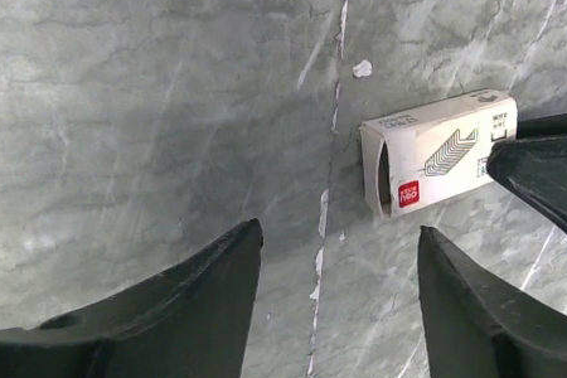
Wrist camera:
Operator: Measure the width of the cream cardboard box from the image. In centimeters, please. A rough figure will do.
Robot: 3 cm
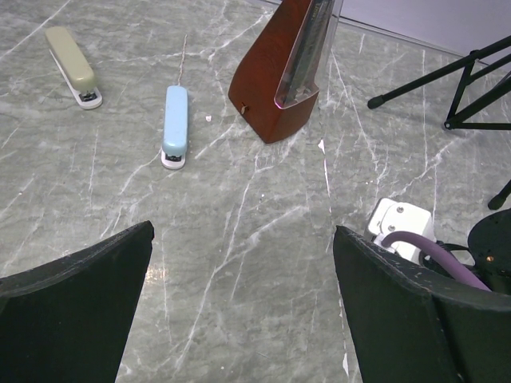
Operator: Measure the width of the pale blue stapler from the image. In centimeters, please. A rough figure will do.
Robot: 3 cm
